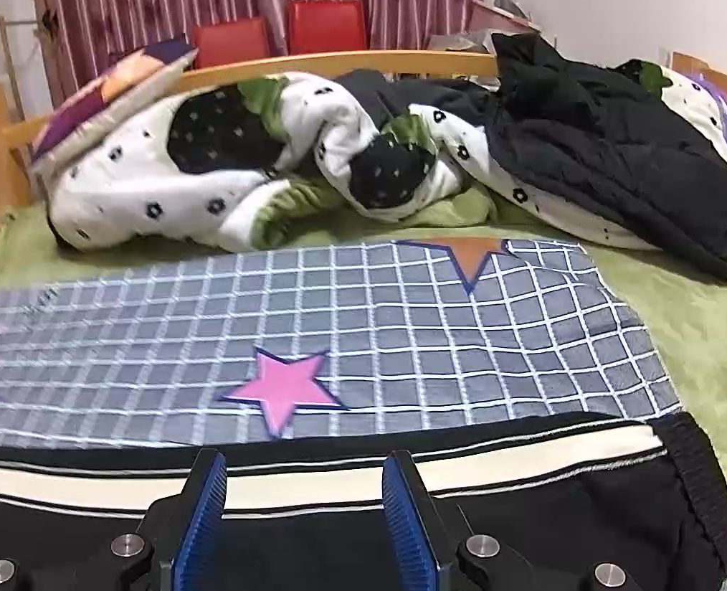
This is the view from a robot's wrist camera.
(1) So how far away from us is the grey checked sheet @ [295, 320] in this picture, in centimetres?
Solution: 51.0 cm
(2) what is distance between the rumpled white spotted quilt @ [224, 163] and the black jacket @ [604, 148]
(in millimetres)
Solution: 613 mm
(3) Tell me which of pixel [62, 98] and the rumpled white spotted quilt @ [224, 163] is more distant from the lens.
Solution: pixel [62, 98]
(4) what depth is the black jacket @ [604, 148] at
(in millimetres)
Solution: 645 mm
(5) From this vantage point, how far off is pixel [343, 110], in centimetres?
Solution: 57.3 cm
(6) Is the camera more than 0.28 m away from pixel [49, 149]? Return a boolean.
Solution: true
